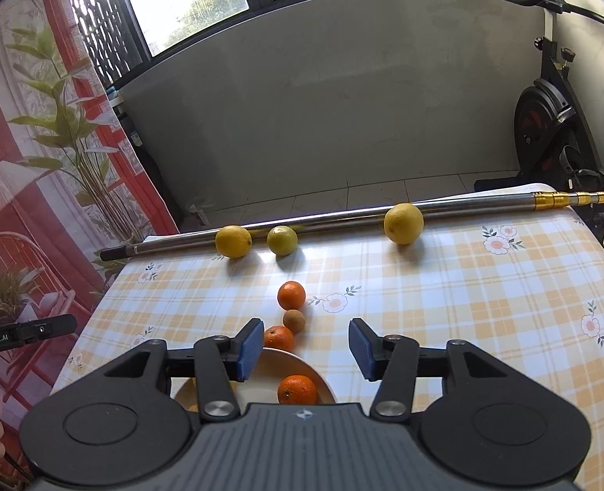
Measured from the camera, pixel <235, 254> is 47.2 centimeters away.
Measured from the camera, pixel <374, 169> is 143.4 centimeters away.
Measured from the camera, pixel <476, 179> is 125.7 centimeters away.
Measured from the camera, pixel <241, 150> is 149.3 centimeters away.
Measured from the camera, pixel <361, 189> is 148.5 centimeters away.
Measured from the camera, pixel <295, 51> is 110.4 centimeters away.
